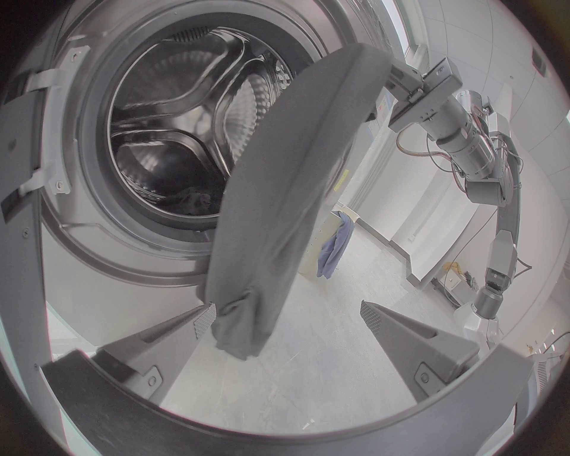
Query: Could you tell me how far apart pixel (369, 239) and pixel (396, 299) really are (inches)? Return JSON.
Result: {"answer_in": 44.1}
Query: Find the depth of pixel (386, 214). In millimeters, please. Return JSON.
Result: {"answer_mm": 1950}
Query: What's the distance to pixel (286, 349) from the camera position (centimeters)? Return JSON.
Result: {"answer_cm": 33.3}
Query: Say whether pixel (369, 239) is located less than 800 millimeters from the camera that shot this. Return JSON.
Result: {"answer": false}
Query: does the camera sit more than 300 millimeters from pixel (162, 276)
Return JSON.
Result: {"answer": false}
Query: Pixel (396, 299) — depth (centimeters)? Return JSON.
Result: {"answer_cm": 89.0}
